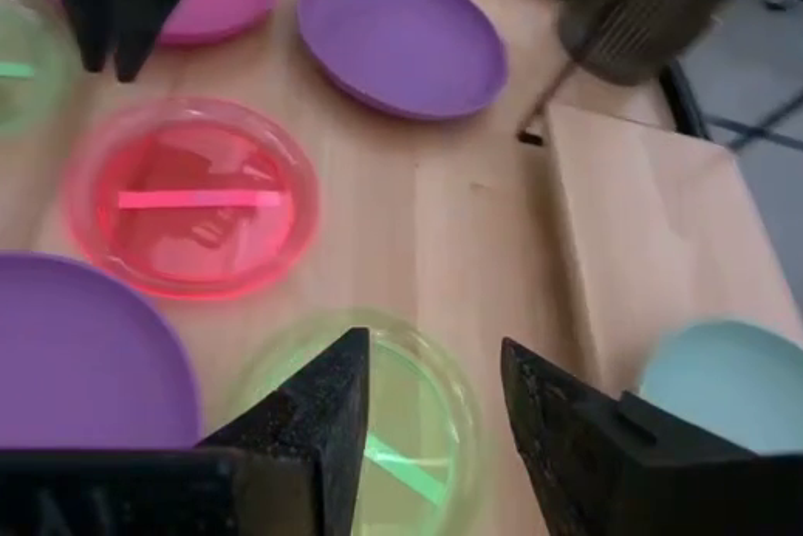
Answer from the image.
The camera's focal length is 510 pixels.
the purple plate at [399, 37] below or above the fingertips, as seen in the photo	above
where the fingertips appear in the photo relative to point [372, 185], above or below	below
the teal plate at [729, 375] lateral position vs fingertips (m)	0.209 to the right
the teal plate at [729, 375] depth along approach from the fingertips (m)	0.172
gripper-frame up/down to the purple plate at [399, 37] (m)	0.084 up
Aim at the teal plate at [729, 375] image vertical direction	down
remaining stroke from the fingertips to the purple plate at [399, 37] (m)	0.399
